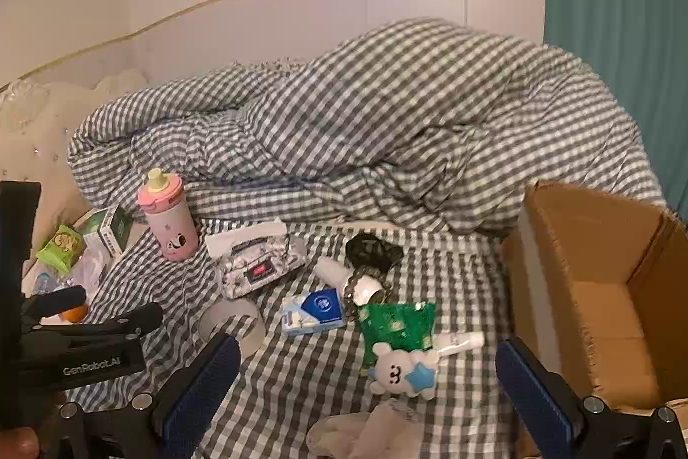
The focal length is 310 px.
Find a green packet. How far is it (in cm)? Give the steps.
Position in the image: (401, 325)
Edges: (363, 336), (431, 333)
Apparent size = sqrt((431 - 363)^2 + (336 - 333)^2) = 68 px
True size ≈ 7.6 cm
Depth = focal length * true size / apparent size = 310 * 7.6 / 68 = 34.6 cm
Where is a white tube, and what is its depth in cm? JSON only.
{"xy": [465, 343], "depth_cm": 31.6}
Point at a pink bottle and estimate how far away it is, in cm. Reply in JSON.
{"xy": [163, 202], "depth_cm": 39.9}
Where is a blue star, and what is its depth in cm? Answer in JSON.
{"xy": [420, 377], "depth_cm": 26.4}
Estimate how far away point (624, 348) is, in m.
0.277
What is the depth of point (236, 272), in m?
0.369
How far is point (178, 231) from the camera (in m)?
0.450
